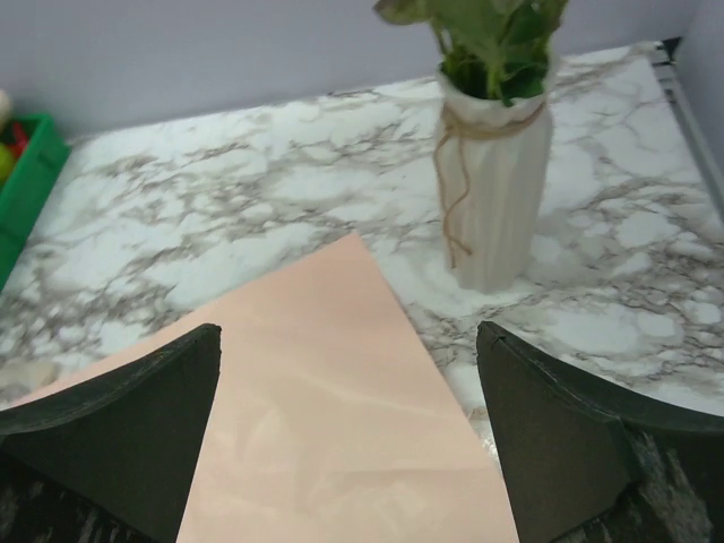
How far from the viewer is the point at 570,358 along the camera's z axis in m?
0.403

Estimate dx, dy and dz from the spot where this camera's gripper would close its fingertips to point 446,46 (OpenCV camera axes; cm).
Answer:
(5.1, -14.5, 9.4)

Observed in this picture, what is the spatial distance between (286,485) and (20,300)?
439 millimetres

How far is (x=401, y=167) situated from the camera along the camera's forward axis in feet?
1.782

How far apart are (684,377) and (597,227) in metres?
0.161

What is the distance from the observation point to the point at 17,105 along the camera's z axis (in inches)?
25.50

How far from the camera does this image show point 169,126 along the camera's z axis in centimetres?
66.8

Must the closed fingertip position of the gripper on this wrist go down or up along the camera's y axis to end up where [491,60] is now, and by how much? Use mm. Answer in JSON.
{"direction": "up", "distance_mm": 127}

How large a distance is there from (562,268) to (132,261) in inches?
19.95

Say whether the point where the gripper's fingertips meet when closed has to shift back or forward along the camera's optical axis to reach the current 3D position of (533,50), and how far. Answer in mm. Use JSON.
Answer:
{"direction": "forward", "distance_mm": 82}

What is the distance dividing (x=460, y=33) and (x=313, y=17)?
0.390 meters

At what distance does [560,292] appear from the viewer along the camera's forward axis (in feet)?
1.418

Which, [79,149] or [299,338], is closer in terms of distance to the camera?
[299,338]

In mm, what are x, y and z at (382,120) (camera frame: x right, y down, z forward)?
(23, -203, 586)

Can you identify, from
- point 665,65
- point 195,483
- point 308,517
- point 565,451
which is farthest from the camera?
point 665,65

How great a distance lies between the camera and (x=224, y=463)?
1.383ft

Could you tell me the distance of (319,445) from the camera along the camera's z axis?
1.352 feet

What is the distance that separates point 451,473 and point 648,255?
11.16 inches

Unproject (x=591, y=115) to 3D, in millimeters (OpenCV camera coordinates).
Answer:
(268, -187, 522)

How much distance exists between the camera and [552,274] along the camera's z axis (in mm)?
442

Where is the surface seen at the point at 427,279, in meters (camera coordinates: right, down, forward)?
(0.065, 0.006, 0.468)

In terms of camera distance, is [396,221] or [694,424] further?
[396,221]

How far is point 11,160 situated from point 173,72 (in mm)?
270

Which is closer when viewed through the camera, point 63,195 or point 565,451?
point 565,451

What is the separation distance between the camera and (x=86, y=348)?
513mm

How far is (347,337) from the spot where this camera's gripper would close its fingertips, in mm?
310

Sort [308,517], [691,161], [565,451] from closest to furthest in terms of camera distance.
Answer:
[565,451] < [308,517] < [691,161]
